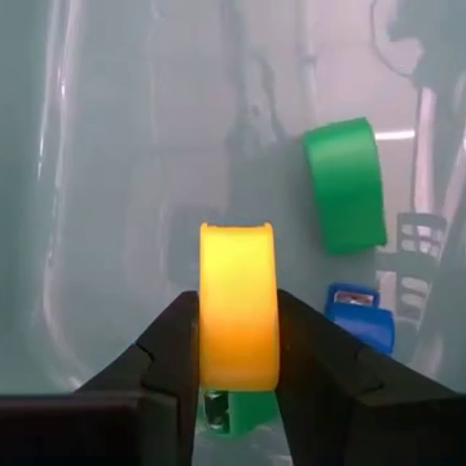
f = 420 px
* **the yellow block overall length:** 37 mm.
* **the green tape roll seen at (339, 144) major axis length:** 38 mm.
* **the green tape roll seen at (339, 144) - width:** 18 mm.
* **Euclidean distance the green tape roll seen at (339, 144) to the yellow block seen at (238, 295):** 52 mm.
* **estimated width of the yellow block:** 17 mm.
